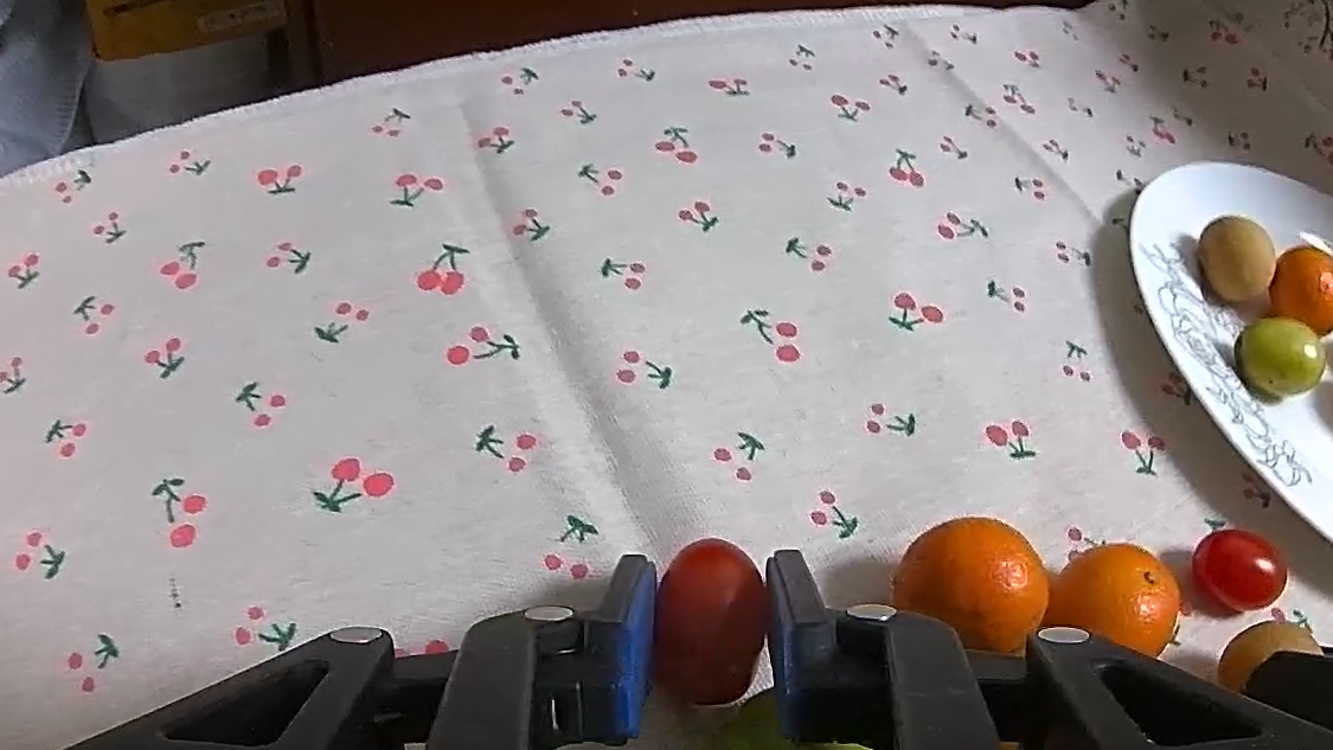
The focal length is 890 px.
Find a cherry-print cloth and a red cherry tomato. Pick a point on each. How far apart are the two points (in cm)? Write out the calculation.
Cherry-print cloth: pixel (481, 315), depth ~ 21.6 cm
Red cherry tomato: pixel (712, 632), depth ~ 14.2 cm
Gap in the image plane ~ 8.1 cm
Depth gap = 21.6 - 14.2 = 7.4 cm
Straight-line distance = sqrt(gap in the image plane**2 + depth gap**2) = sqrt(8.1**2 + 7.4**2) = 11.0 cm
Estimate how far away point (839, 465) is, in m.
0.205
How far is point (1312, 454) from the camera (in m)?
0.225
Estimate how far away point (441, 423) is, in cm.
19.5
